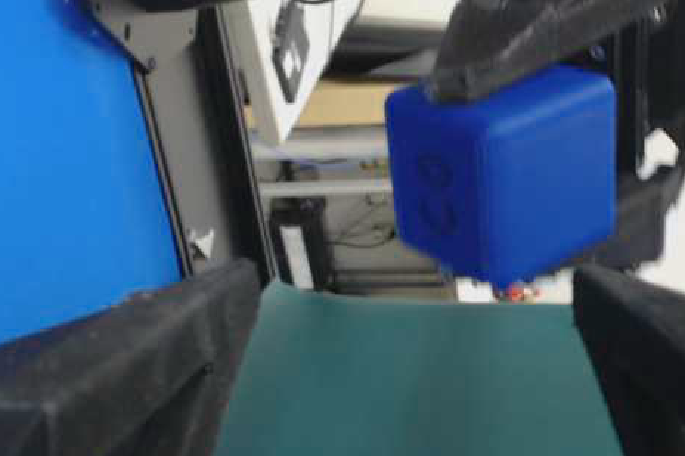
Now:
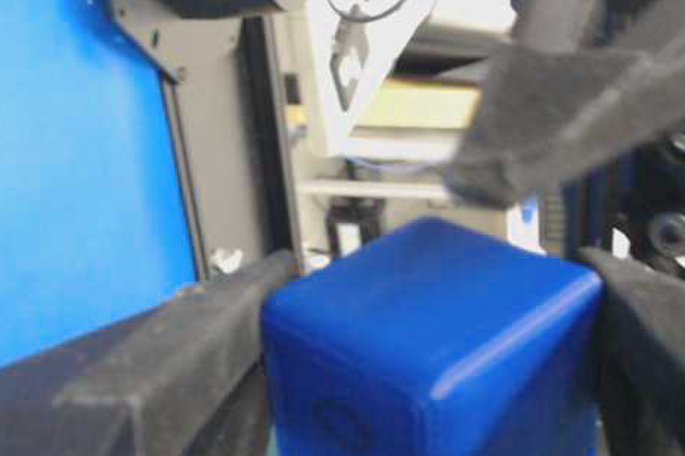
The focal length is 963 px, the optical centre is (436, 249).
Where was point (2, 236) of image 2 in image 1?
[9, 214]
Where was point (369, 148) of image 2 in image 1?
[306, 149]
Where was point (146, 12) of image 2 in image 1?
[118, 7]
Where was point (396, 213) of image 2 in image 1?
[336, 212]
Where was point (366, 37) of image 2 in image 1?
[305, 30]
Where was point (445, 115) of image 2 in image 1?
[374, 112]
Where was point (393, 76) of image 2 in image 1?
[326, 75]
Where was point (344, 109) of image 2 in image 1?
[289, 101]
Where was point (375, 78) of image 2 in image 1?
[315, 70]
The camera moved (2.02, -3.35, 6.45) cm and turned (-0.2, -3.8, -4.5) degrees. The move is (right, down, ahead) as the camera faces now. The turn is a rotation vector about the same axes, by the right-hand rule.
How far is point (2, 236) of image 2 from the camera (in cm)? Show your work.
Same point in image 1: (9, 214)
Lens distortion: small
With the camera's turn undone = (9, 214) rotated by (0.2, 3.8, 4.5) degrees = (87, 182)
Disparity in x = 87 - 2 = 85 px
Pixels from centre = 87 - 436 = -349 px
Depth = (focal length · move right - pixels from centre · move ahead) / disparity = (963 · 2.02 - (-349) · 6.45) / 85 = (1945.26 - (-2251.05)) / 85 = 4196.31 / 85 = 49.4 cm
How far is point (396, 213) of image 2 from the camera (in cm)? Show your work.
Same point in image 1: (336, 212)
Lens distortion: small
With the camera's turn undone = (336, 212) rotated by (0.2, 3.8, 4.5) degrees = (403, 204)
Disparity in y = 204 - 213 = -9 px, too small to triangulate
Depth by eye ≈ 301.5 cm
